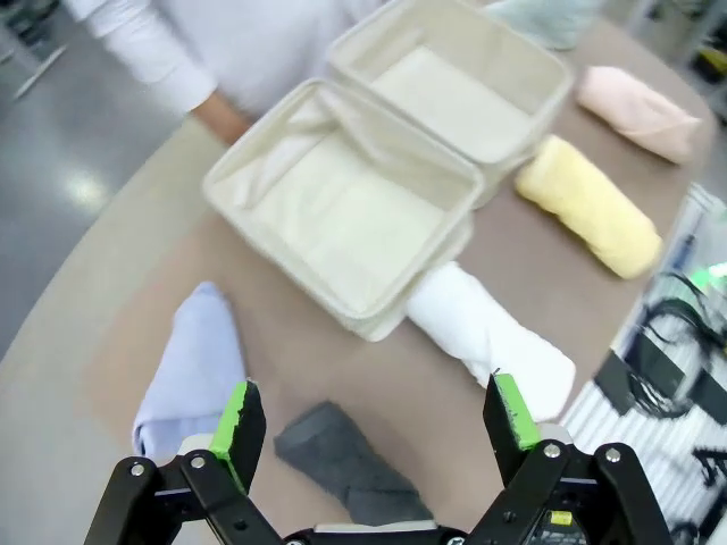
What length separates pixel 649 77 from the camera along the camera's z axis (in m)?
0.600

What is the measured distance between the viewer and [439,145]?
0.452 m

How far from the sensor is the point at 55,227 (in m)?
1.662

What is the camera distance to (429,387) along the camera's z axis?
0.517 m

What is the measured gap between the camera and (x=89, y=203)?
1668 mm

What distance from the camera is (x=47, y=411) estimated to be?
55.39 inches

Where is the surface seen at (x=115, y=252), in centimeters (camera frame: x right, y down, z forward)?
(-107.7, -11.1, 157.1)

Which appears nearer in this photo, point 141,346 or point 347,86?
point 347,86

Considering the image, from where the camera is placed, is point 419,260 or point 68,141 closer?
point 419,260

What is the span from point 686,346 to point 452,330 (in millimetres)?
561

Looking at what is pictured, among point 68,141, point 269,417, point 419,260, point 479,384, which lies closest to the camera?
point 419,260

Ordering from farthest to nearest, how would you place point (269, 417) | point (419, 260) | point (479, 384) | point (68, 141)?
point (68, 141)
point (269, 417)
point (479, 384)
point (419, 260)

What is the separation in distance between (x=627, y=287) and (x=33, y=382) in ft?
7.229

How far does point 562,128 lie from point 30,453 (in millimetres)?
2322

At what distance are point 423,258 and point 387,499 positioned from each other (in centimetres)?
27.3

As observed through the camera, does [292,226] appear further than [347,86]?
Yes

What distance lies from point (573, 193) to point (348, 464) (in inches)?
17.41

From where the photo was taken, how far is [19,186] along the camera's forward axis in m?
1.772

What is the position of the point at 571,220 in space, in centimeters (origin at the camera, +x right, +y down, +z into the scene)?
(28.2, -7.7, 50.3)

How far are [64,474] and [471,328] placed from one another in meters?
1.873

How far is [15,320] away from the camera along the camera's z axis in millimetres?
1559

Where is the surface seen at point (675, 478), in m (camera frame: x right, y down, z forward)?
(0.615, 0.395, 0.569)

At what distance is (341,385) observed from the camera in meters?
0.526
